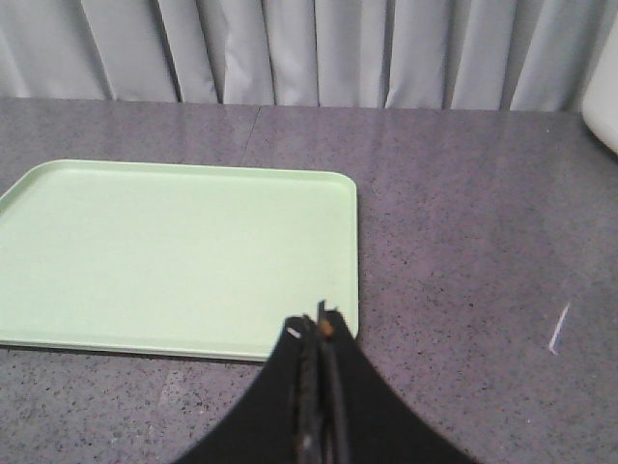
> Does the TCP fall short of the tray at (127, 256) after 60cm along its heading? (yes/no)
No.
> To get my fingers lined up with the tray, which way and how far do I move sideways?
17.0cm left.
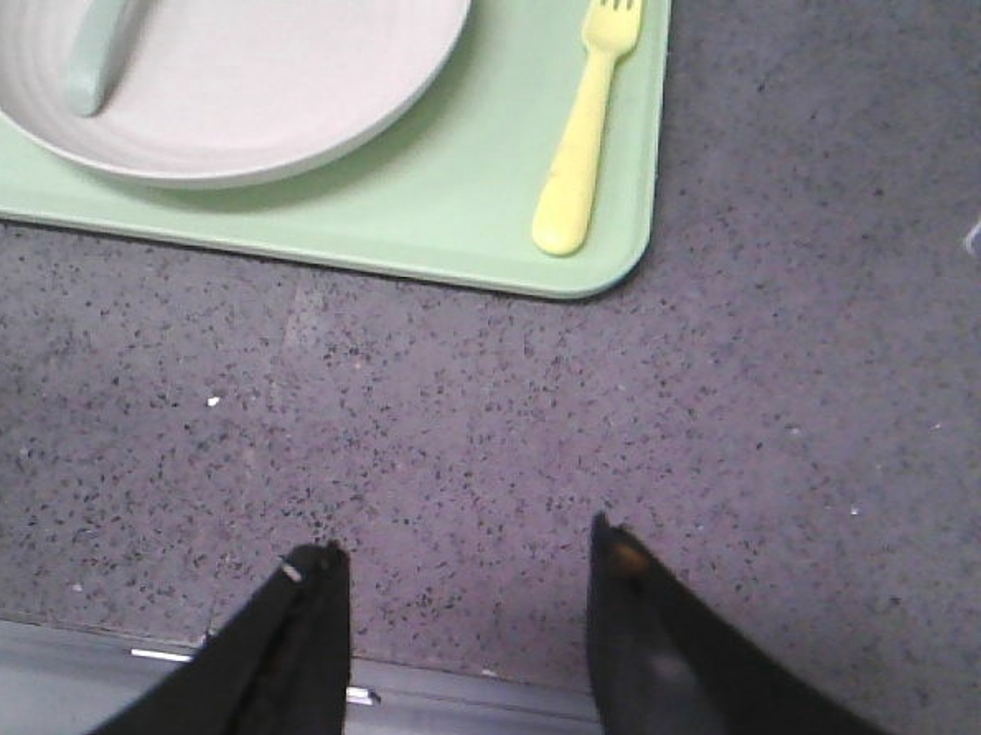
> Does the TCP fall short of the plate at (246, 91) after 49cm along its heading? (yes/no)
No.
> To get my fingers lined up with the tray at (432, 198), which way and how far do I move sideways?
1.1cm left.
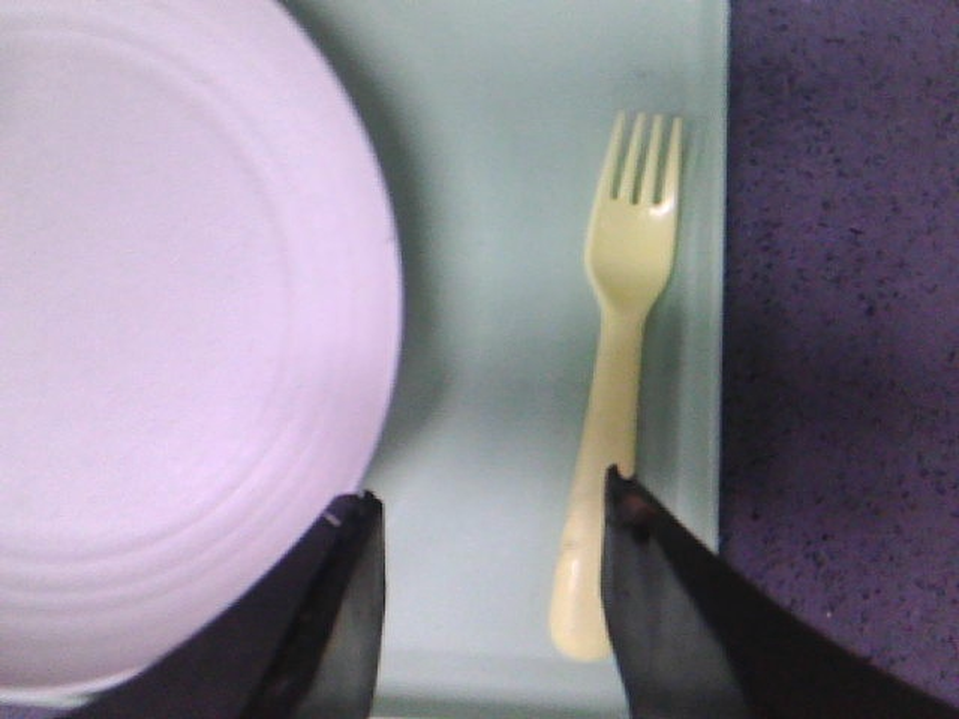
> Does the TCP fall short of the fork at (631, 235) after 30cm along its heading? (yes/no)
No.
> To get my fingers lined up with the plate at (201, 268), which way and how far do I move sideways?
8.6cm left.
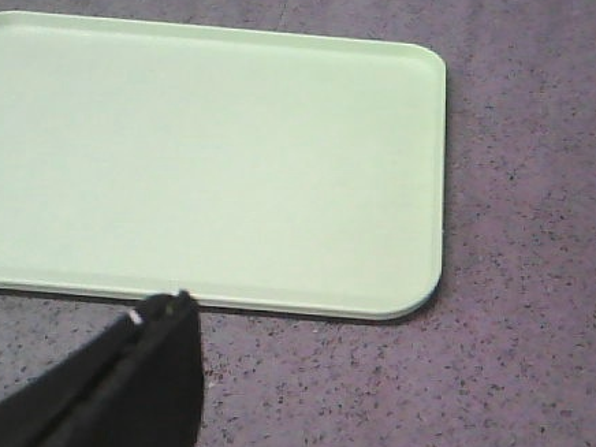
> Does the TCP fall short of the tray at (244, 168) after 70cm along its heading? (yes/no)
No.
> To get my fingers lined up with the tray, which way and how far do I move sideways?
10.0cm left.
